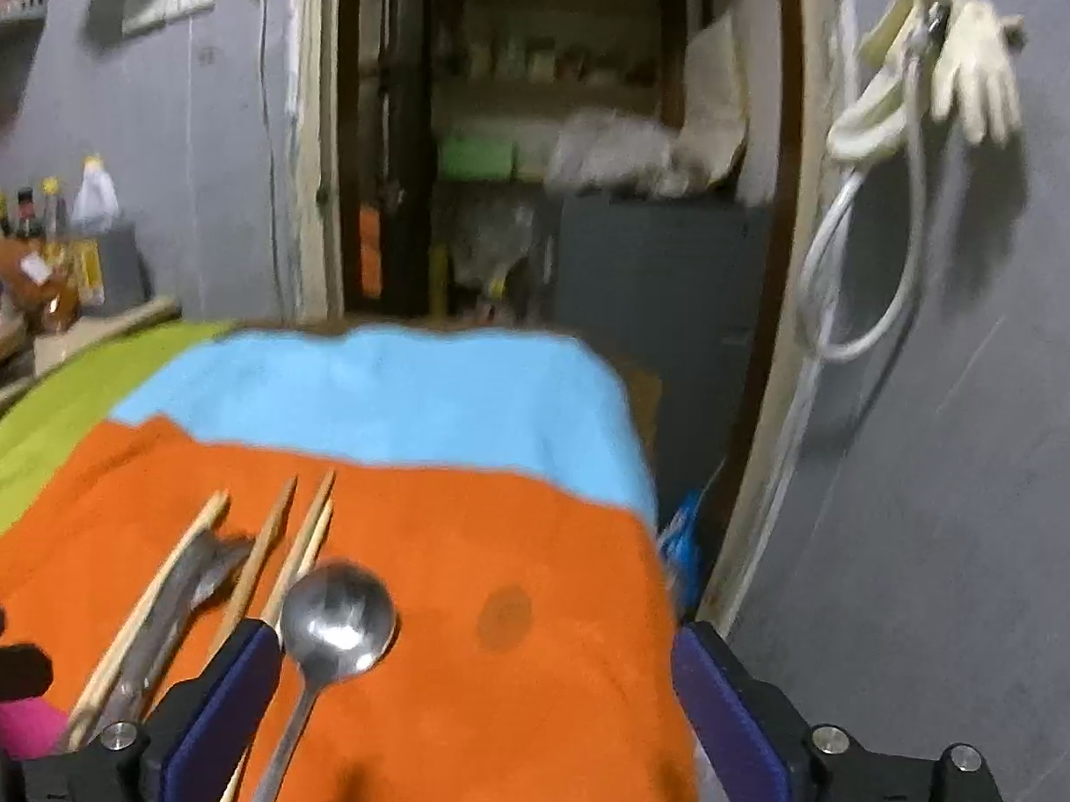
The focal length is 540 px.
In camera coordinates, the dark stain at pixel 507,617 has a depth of 8 inches.
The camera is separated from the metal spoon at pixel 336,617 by 7 inches.
